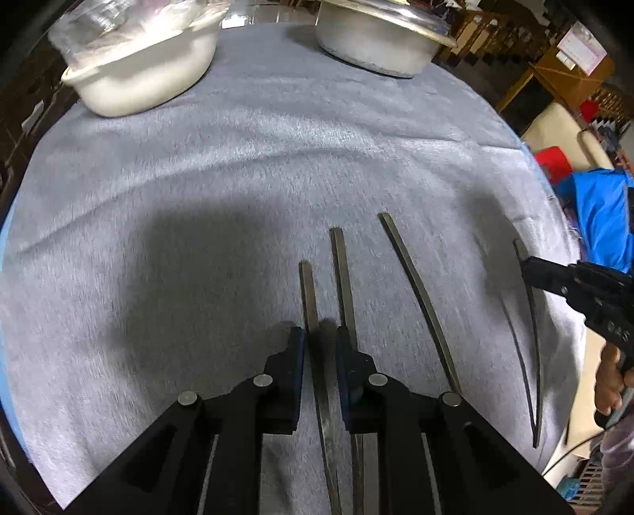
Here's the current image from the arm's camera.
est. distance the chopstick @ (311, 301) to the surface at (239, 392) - 0.074 m
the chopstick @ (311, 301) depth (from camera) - 0.136 m
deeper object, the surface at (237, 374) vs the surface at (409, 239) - the surface at (409, 239)
